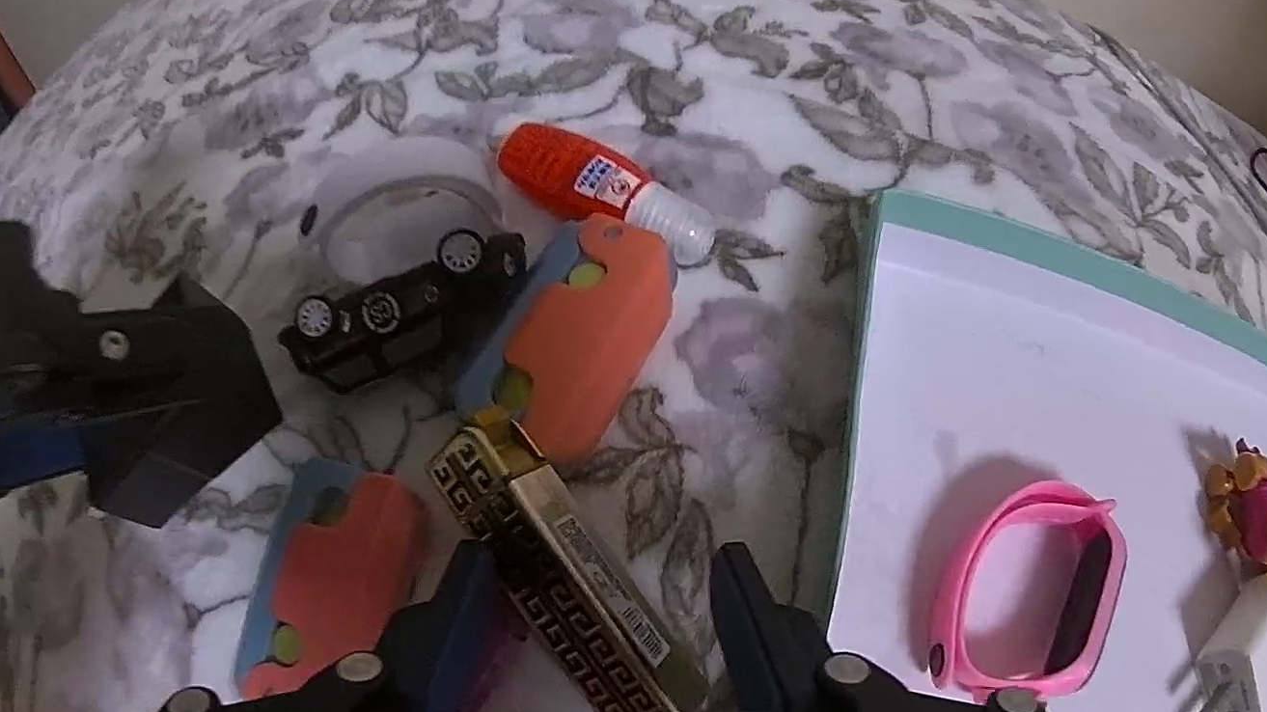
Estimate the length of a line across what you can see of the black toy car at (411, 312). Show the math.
True span ~ 2.3 cm
Edge pixels: (395, 276), (431, 356)
Span in pixels = sqrt((431 - 395)**2 + (356 - 276)**2) = 88 px
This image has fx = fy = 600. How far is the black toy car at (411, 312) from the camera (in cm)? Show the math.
Distance from the camera = focal length * true span / span in pixels = 600 * 2.3 / 88 = 15.7 cm
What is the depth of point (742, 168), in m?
0.189
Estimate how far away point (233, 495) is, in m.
0.159
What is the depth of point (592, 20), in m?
0.238
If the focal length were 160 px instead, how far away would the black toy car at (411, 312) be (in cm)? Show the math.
Distance from the camera = focal length * true span / span in pixels = 160 * 2.3 / 88 = 4.2 cm
